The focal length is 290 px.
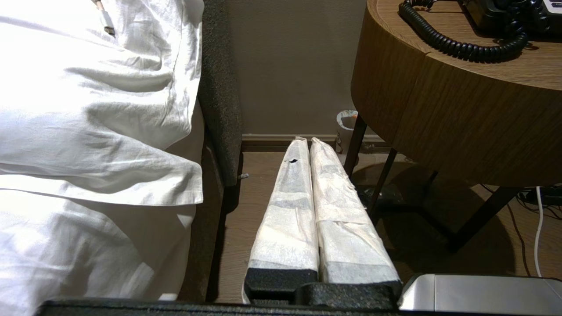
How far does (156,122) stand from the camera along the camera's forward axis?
31.5 cm

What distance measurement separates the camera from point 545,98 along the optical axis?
28.8 centimetres

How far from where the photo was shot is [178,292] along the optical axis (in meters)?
0.40

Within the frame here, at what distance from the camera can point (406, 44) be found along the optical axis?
13.63 inches

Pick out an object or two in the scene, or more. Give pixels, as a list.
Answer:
- cord (461, 45)

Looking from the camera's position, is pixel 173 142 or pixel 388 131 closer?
pixel 173 142

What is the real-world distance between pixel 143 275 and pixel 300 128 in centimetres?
74.9

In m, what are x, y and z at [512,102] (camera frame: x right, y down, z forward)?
(0.246, -0.063, 0.302)

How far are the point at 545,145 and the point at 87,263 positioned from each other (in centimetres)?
50.0

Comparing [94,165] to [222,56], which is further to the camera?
[222,56]

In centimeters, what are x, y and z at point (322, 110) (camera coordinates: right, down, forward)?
(12.8, -16.5, 92.5)

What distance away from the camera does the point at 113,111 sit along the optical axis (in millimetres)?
266

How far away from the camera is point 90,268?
252mm

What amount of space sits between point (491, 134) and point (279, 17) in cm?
55.1

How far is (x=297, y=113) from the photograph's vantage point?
0.94m

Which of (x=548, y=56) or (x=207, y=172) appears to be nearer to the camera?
(x=548, y=56)

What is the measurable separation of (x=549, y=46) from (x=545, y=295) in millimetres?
387

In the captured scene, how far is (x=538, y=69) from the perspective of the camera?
12.35 inches
